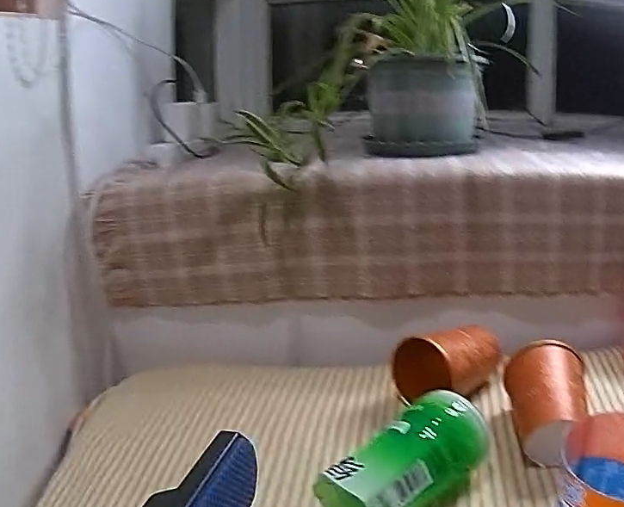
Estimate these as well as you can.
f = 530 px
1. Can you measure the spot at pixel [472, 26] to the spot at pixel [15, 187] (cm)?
104.7 centimeters.
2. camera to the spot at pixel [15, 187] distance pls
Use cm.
44.3 centimeters.
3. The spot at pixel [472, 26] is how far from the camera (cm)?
112.7 centimeters.
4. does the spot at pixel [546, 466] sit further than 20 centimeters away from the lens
Yes.
